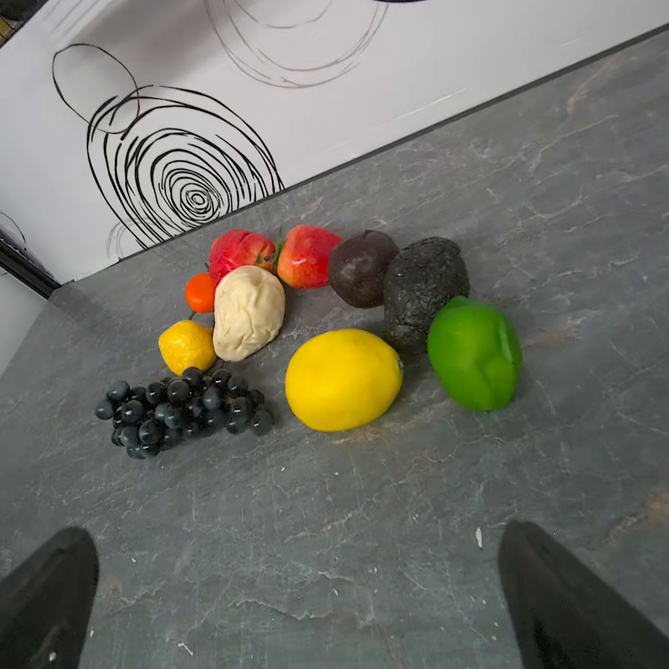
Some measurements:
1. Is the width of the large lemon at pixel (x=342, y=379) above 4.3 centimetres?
yep
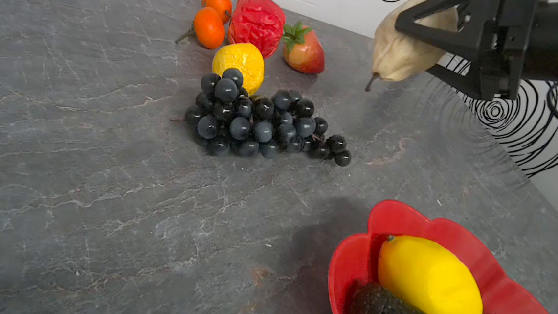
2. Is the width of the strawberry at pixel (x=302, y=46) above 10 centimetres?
nope
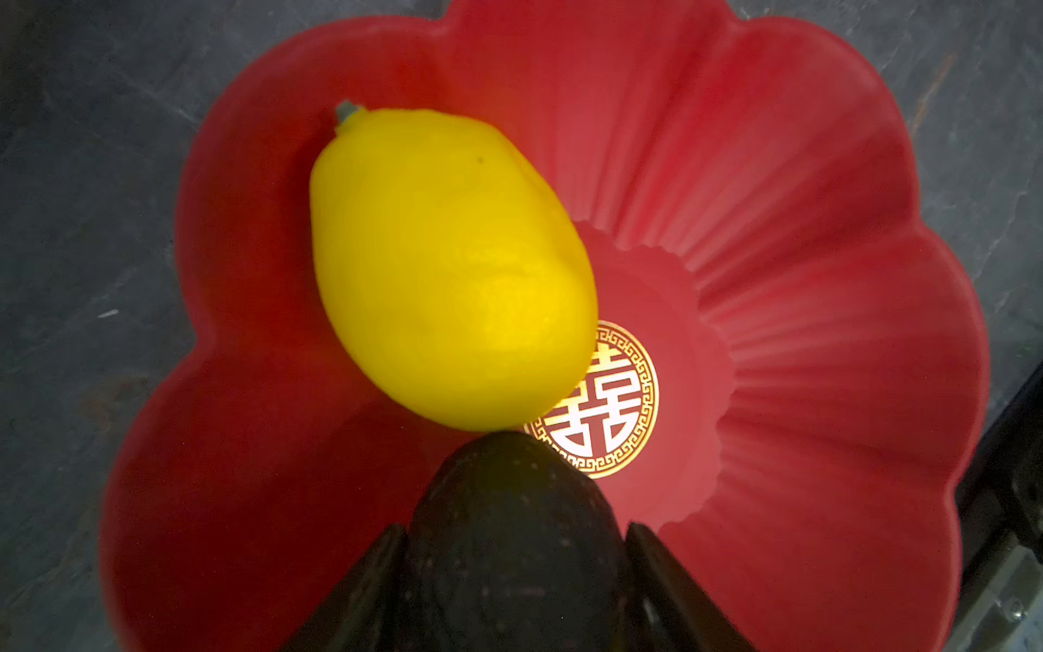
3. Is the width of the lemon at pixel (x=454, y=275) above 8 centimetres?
nope
